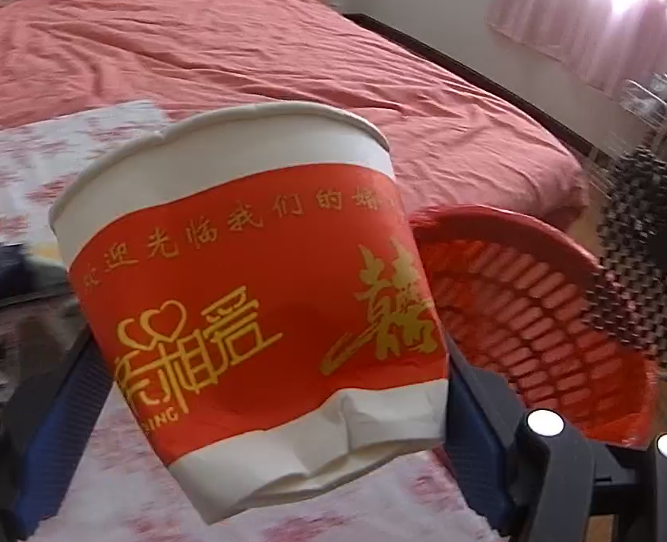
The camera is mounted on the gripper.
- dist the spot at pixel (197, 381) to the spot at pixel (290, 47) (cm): 142.9
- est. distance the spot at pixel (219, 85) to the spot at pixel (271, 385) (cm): 113.9
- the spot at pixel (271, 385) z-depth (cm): 9.0
